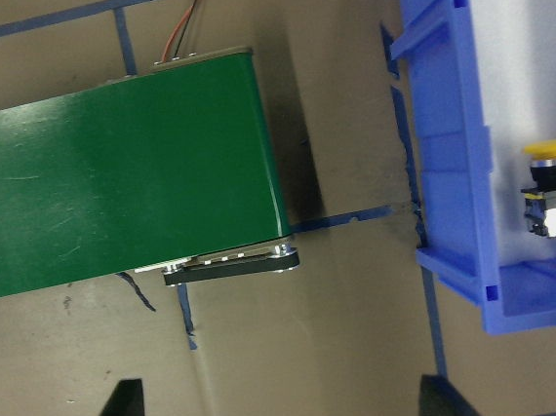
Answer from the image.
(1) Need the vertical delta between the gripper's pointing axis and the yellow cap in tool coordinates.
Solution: Up by 9.4 cm.
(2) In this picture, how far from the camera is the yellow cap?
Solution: Approx. 37.2 cm.
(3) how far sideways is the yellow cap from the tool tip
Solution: Right by 22.8 cm.
